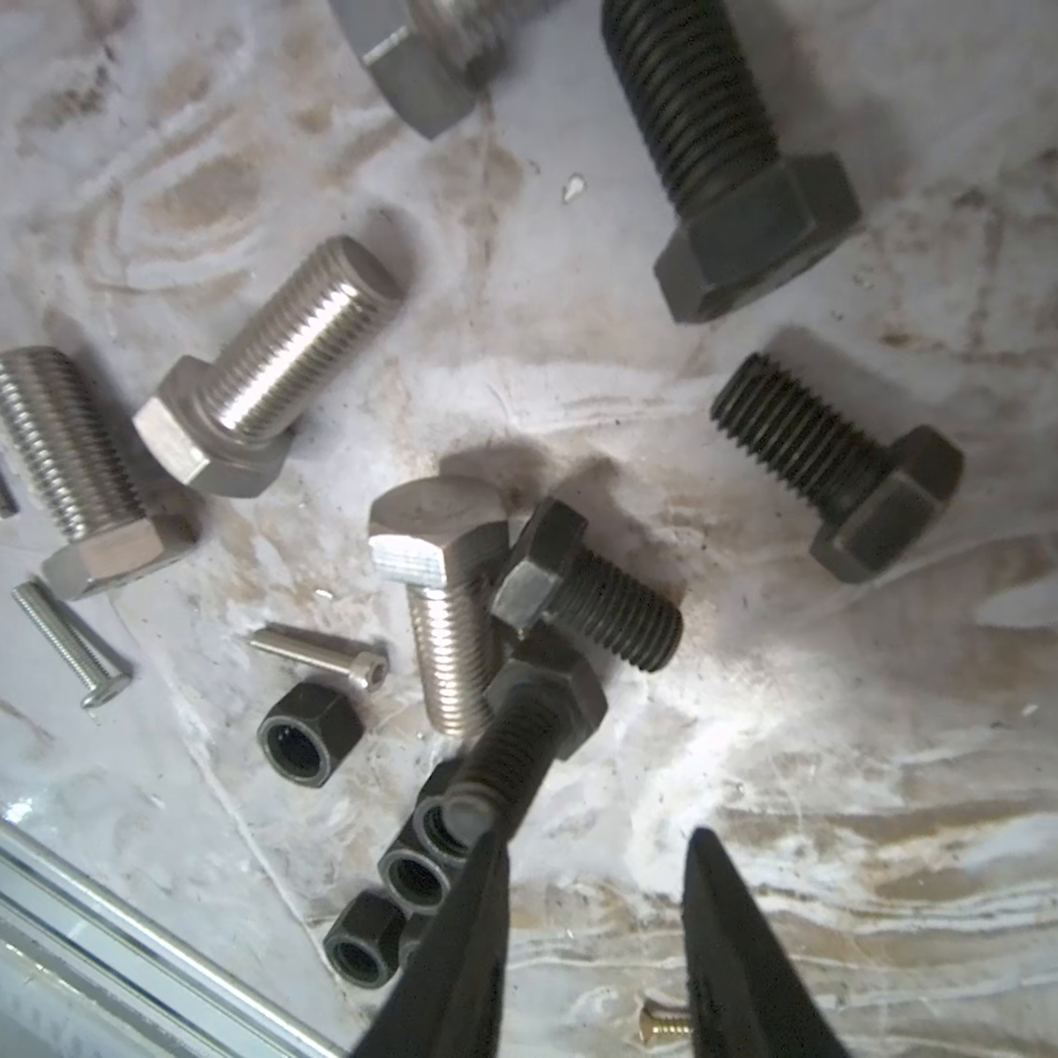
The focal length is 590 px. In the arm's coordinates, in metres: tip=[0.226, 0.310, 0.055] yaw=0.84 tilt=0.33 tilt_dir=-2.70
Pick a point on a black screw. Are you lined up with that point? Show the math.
Black screw: at (533, 733)
Spot straight below the gripper: (643, 716)
Gap right in the image ≈ -0.015 m
Gap up in the image ≈ 0.011 m, ignoring height (the point only appears below the landing spot because of the viewpoint)
Image right, in the arm's axes = (cos(yaw), sin(yaw)) = (cos(0.84), sin(0.84)) = (0.667, 0.745)
Image up, in the arm's axes = (-sin(yaw), cos(yaw)) = (-0.745, 0.667)
Move = gap right × image right + gap up × image up = -0.015 × (0.667, 0.745) + 0.011 × (-0.745, 0.667) = (-0.018, -0.004) m
Target = tip + move = (0.226, 0.310) + (-0.018, -0.004) = (0.208, 0.306) m
Distance to move = √((-0.018)² + (-0.004)²) = 0.018 m
Lined up (within 0.02 m)? 0.018 < 0.02, so yes
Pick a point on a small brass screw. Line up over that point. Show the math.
Small brass screw: at (657, 1011)
Spot straight below the gripper: (643, 716)
Gap right in the image ≈ 0.005 m
Gap up in the image ≈ -0.090 m
Image right, in the arm's axes = (cos(yaw), sin(yaw)) = (cos(0.84), sin(0.84)) = (0.667, 0.745)
Image up, in the arm's axes = (-sin(yaw), cos(yaw)) = (-0.745, 0.667)
Move = gap right × image right + gap up × image up = 0.005 × (0.667, 0.745) + (-0.090) × (-0.745, 0.667) = (0.070, -0.056) m
Target = tip + move = (0.226, 0.310) + (0.070, -0.056) = (0.296, 0.254) m
Distance to move = √(0.070² + (-0.056)²) = 0.090 m
Lined up already (within 0.02 m)? 0.090 ≥ 0.02, so no
